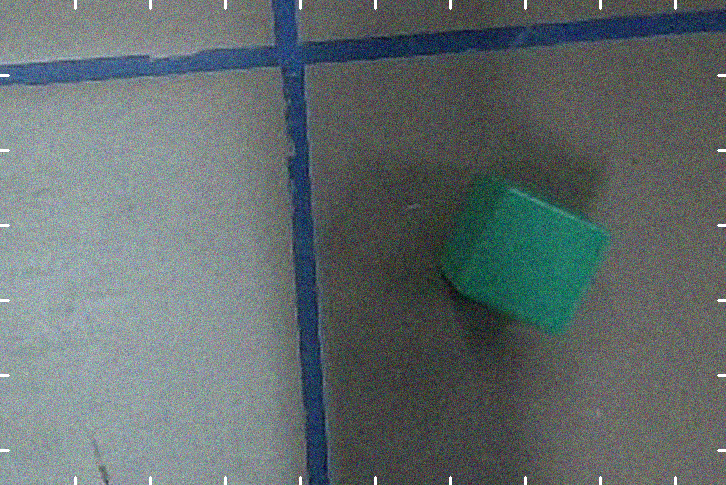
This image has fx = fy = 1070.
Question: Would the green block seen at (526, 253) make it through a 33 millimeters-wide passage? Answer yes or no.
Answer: No

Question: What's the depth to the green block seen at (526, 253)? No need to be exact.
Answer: 445 millimeters

